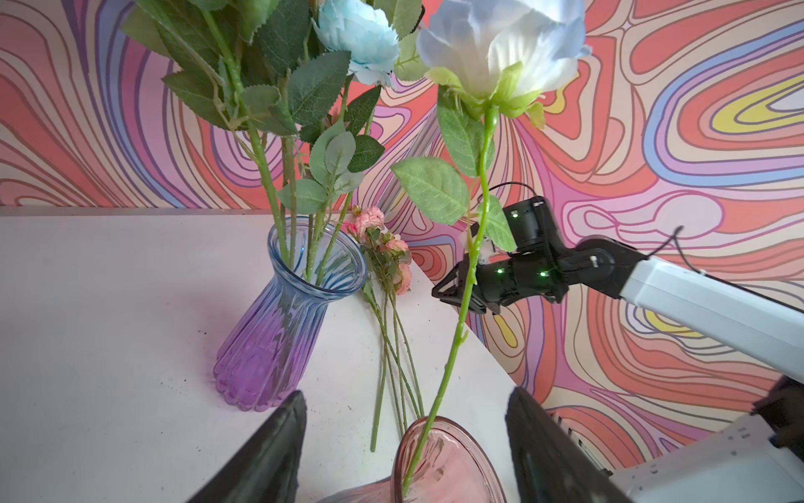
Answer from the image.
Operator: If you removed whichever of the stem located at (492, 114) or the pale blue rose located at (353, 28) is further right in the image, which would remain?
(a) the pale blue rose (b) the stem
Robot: a
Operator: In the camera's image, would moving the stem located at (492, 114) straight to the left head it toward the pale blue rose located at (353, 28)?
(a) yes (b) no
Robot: a
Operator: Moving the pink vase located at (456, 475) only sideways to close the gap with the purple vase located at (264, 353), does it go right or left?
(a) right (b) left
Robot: b
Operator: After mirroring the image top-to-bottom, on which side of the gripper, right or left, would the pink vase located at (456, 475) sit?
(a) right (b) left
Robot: a
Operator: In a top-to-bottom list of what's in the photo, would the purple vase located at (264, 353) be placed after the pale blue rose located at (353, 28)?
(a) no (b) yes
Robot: b
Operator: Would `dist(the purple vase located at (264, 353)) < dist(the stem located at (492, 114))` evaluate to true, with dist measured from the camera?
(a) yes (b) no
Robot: b
